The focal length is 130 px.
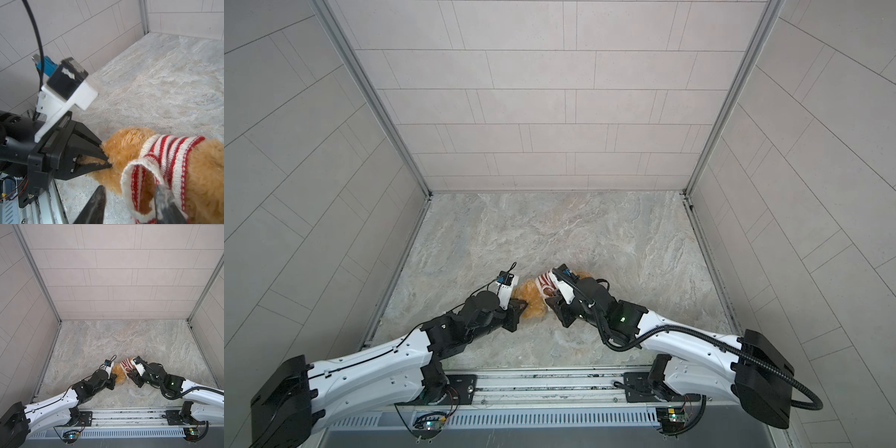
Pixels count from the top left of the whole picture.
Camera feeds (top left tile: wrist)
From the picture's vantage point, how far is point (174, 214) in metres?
0.06

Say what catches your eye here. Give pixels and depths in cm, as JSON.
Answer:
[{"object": "sleeve", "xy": [124, 186], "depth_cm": 12.2}]

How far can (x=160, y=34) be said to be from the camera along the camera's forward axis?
2.120 feet

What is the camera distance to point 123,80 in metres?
0.51

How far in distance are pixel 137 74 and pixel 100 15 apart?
1.100ft

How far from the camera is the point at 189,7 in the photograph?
50.8cm

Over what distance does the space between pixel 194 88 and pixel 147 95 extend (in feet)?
0.47

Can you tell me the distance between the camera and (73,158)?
6.69 inches

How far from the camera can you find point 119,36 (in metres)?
0.70

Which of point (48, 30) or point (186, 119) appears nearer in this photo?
point (186, 119)

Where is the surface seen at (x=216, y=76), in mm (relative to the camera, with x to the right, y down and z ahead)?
(314, -98, 346)

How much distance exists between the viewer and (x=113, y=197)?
0.26 m

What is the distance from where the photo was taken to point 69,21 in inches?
22.72

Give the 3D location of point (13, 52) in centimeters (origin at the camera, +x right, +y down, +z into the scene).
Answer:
(-35.6, -20.4, 53.2)

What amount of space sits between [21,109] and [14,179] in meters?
0.33

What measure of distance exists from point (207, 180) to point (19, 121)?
0.705 feet

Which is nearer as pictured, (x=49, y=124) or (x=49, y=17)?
(x=49, y=124)

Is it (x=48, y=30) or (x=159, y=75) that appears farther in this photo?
(x=48, y=30)
